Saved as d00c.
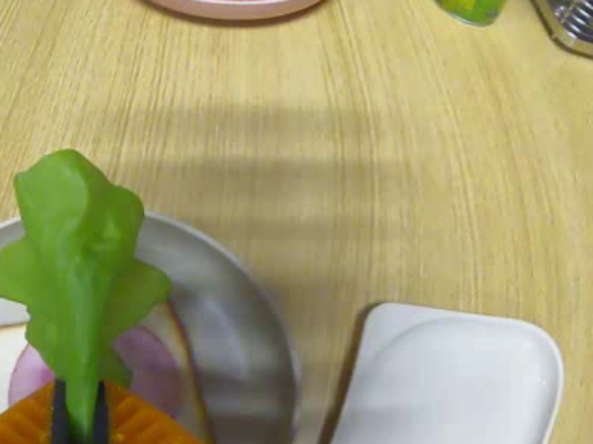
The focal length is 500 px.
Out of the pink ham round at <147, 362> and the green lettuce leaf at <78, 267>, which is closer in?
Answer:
green lettuce leaf
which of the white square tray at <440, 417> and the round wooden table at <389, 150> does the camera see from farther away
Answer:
round wooden table
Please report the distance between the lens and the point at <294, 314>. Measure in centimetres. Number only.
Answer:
25.4
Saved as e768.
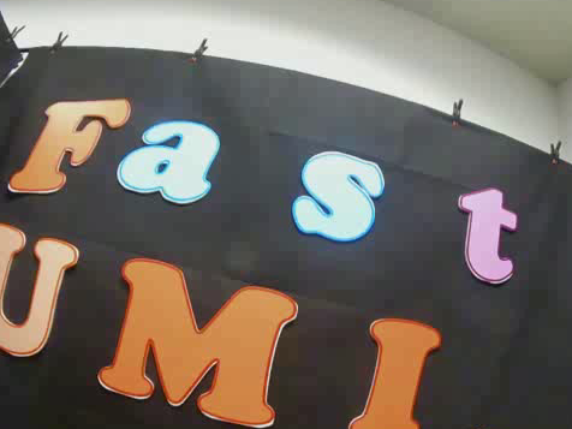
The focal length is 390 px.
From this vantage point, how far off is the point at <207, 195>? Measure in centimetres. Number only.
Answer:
85.5
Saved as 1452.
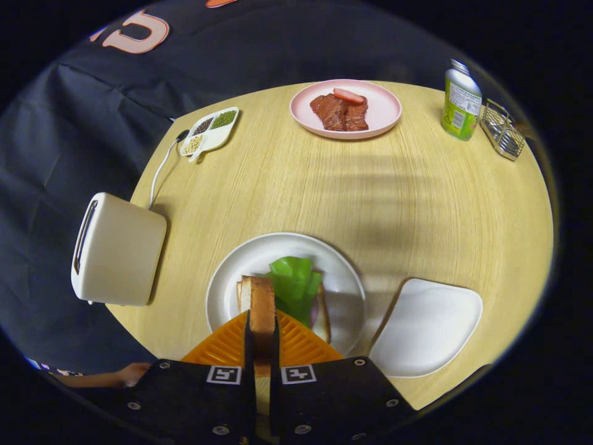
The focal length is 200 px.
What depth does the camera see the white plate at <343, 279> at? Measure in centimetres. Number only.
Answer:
20.6
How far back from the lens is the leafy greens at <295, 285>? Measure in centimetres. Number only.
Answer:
19.3
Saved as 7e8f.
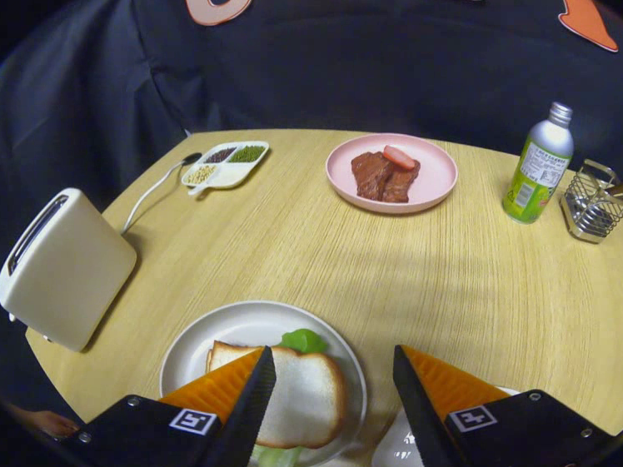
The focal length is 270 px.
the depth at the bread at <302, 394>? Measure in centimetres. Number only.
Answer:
16.7
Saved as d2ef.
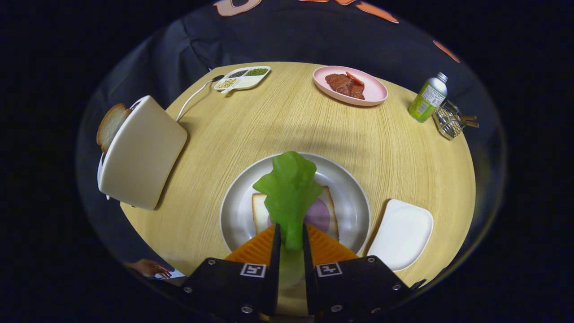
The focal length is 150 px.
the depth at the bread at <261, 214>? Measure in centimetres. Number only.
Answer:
17.7
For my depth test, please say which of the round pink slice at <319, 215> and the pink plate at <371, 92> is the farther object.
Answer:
pink plate
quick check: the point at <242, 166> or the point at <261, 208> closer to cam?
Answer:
point at <261, 208>
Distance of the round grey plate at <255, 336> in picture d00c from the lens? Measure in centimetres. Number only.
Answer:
22.8
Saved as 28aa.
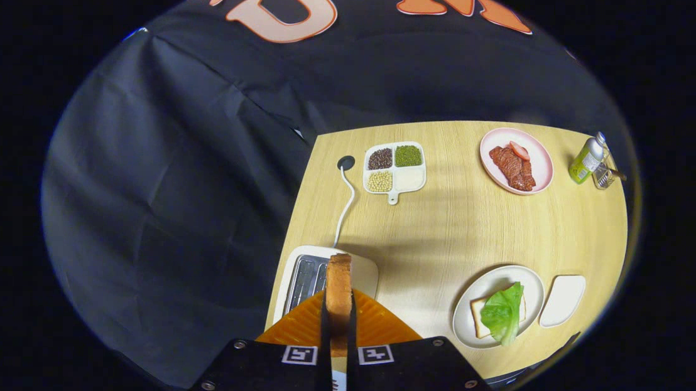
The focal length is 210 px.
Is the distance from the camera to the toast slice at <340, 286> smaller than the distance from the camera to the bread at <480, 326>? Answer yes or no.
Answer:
Yes.
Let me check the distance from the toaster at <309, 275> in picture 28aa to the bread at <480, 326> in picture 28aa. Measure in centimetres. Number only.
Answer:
34.3
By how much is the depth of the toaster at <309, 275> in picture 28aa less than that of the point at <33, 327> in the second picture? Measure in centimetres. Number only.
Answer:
39.1
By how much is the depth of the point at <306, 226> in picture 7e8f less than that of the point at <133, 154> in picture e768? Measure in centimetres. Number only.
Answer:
53.4
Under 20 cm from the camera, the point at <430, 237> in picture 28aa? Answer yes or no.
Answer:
No.
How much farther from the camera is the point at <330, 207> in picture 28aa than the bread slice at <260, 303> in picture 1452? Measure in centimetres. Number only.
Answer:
41.3
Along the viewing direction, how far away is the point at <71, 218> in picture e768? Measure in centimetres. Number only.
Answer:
80.4
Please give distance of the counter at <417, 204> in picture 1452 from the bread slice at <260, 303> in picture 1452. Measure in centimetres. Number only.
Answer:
22.0
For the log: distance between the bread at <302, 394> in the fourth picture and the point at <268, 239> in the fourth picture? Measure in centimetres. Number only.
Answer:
22.9
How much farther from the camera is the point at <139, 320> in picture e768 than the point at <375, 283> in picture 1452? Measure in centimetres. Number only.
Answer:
50.1
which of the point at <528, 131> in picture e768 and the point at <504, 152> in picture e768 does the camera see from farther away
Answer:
point at <528, 131> in picture e768
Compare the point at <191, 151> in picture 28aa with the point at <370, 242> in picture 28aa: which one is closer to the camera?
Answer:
point at <370, 242> in picture 28aa
